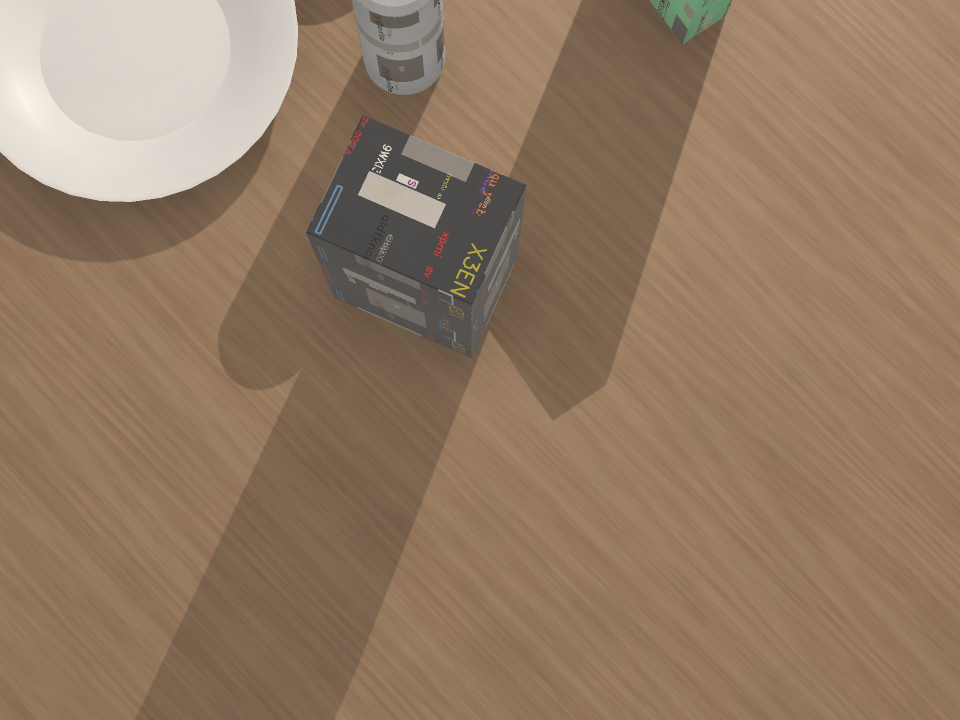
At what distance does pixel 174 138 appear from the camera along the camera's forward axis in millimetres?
930

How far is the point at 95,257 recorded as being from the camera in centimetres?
92.2

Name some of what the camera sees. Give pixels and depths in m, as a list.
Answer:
- box (418,235): 0.759 m

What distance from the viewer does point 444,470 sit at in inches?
35.43

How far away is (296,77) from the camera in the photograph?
944mm

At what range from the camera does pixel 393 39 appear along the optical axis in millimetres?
847

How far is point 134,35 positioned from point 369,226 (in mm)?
287

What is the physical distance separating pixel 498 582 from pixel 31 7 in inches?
18.92

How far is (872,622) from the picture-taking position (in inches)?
34.85

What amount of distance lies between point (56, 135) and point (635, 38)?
38.1 cm

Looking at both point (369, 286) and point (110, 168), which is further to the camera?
point (110, 168)

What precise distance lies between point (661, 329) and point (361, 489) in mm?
215

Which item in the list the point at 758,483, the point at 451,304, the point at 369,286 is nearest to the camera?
the point at 451,304

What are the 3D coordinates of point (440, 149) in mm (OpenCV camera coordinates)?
(-21, -112, 768)

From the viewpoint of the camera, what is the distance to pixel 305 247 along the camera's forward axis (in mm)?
924

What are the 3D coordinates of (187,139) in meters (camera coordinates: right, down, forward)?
(-0.188, -0.142, 0.928)

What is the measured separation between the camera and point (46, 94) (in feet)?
3.071

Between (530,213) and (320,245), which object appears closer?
(320,245)
